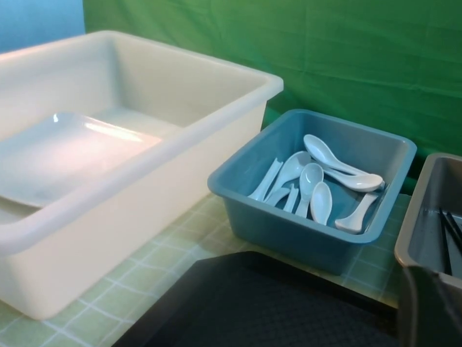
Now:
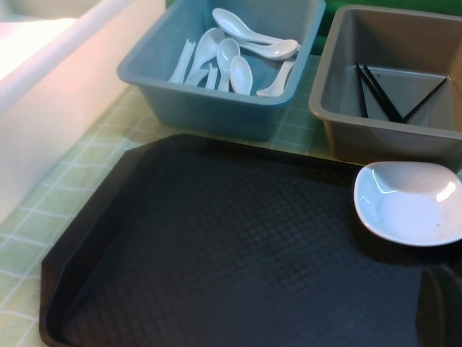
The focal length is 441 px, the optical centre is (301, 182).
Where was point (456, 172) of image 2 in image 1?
out of view
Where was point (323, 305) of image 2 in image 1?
out of view
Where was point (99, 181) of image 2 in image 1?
[162, 287]
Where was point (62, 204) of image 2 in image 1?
[120, 305]
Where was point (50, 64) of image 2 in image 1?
[151, 166]
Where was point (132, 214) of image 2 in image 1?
[186, 331]
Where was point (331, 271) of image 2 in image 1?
out of view
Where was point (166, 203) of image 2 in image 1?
[223, 326]
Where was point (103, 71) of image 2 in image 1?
[194, 177]
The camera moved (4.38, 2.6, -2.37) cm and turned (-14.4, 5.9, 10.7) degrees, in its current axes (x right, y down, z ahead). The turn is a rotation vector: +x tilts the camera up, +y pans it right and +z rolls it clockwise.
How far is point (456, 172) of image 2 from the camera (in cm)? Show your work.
In image 1: out of view, so can't triangulate
Depth by eye ≈ 55.0 cm
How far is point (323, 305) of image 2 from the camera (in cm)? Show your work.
In image 1: out of view, so can't triangulate
Depth by eye ≈ 43.0 cm
